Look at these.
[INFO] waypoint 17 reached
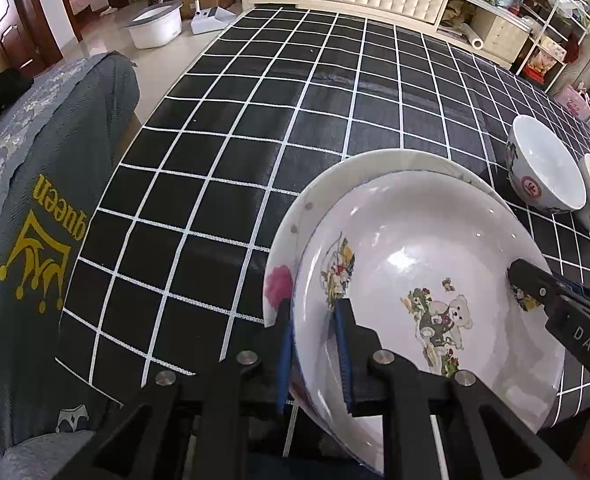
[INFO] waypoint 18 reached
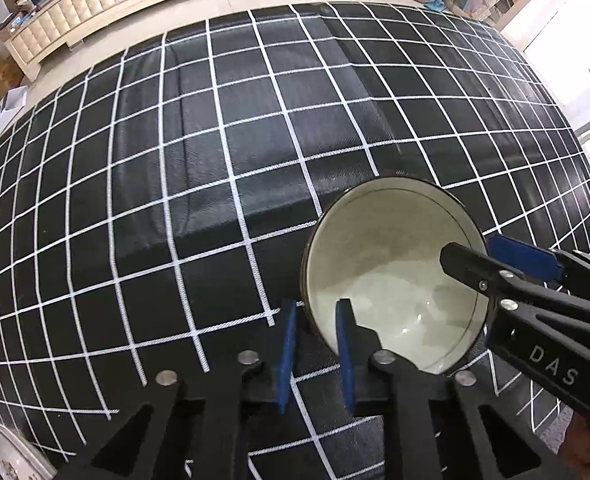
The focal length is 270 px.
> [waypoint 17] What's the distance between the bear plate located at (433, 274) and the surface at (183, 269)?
6.4 inches.
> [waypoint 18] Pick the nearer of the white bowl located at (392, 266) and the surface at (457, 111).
The white bowl located at (392, 266).
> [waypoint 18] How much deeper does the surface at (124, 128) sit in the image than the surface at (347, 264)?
1.5 inches.
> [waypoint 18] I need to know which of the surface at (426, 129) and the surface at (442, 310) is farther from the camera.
The surface at (426, 129).
